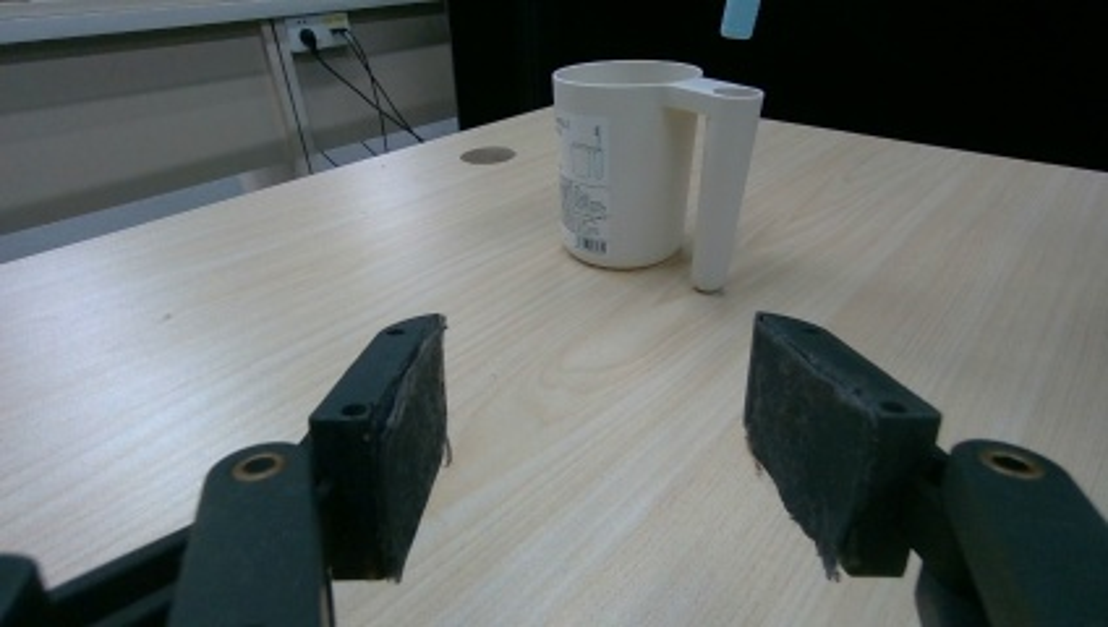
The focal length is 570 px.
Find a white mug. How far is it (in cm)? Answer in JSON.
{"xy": [628, 103], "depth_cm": 25.7}
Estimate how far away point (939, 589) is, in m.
0.063
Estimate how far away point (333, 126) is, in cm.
149.8
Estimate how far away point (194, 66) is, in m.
1.268
